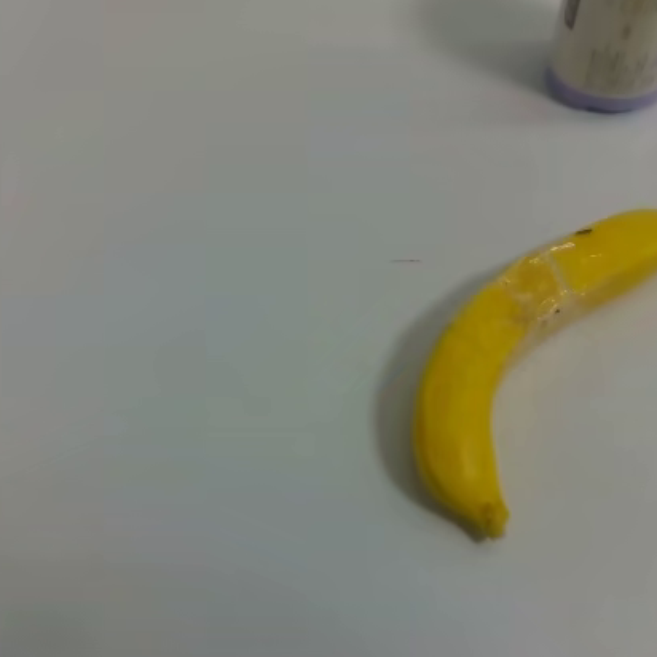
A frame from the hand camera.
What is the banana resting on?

The banana is resting on a plain, pale surface.

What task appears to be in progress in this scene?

The robot or gripper appears to be approaching objects on a pale surface, possibly to pick one up.

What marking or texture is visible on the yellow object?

It has a shiny, transparent tape-like band around its middle and a few small dark marks.

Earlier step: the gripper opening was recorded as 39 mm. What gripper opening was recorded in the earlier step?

39 mm

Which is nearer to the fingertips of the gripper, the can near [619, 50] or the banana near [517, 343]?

The banana

